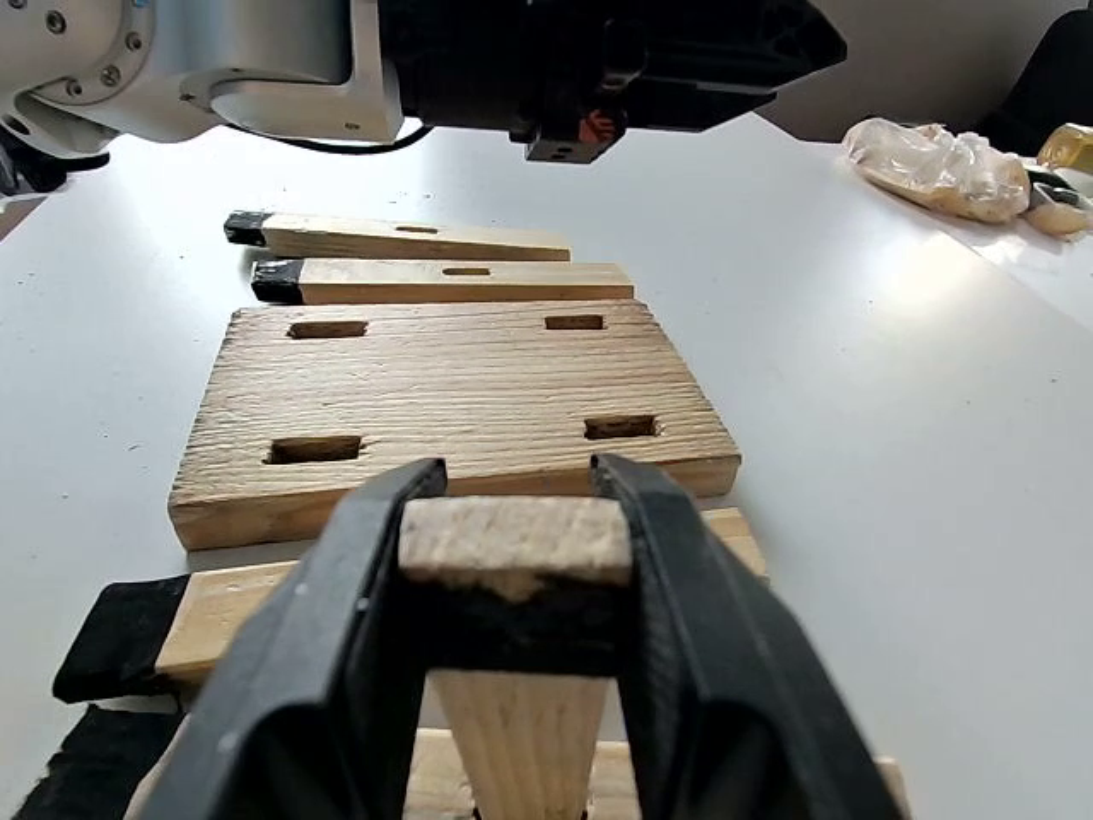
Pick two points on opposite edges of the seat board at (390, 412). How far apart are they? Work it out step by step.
True size ≈ 22.4 cm
Edge pixels: (192, 433), (696, 380)
Size in pixels = √((696 - 192)² + (433 - 380)²) = 507 px
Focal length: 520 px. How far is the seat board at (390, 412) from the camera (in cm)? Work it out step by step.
Distance from the camera = focal length · true size / size in pixels = 520 · 22.4 / 507 = 23.0 cm
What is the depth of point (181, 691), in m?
0.158
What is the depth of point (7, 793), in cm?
14.2
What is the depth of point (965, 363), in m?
0.335
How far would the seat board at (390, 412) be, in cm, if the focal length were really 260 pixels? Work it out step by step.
Distance from the camera = focal length · true size / size in pixels = 260 · 22.4 / 507 = 11.5 cm
